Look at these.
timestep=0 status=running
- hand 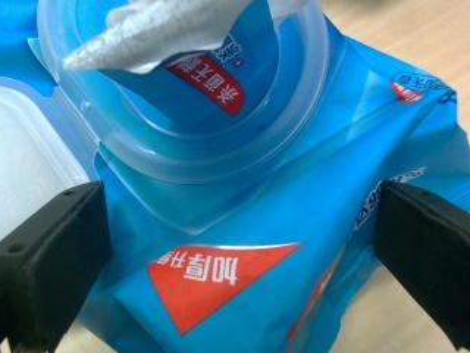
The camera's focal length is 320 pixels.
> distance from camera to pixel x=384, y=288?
around 12.7 cm
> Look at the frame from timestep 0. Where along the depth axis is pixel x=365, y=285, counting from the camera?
around 12.7 cm
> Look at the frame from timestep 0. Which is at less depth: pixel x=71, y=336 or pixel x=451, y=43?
pixel x=71, y=336
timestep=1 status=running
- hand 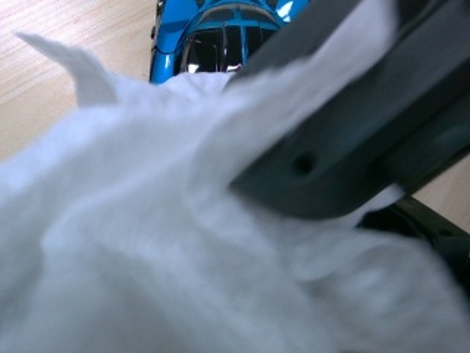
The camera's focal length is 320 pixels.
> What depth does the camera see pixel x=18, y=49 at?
around 14.3 cm
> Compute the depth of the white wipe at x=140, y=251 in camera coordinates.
around 4.6 cm
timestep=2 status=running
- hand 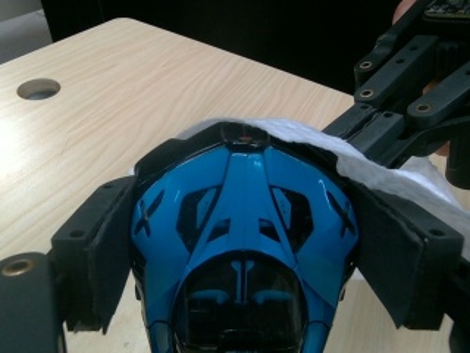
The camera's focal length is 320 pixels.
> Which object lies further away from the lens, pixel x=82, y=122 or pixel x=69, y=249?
pixel x=82, y=122
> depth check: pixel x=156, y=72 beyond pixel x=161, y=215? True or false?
true
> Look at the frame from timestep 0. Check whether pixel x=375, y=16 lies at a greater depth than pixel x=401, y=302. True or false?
true
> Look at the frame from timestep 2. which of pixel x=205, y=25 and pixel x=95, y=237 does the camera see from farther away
pixel x=205, y=25
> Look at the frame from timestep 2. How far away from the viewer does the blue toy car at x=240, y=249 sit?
around 7.7 cm
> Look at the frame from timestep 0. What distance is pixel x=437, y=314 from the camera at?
around 7.5 cm
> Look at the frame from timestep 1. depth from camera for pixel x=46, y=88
around 13.1 cm
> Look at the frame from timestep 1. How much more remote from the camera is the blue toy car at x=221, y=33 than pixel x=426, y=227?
around 3.7 cm
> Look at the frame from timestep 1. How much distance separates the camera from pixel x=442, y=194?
around 11.9 cm
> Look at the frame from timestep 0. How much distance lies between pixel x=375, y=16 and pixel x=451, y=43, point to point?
around 4.6 cm
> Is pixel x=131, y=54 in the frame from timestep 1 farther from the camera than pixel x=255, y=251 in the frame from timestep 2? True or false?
true
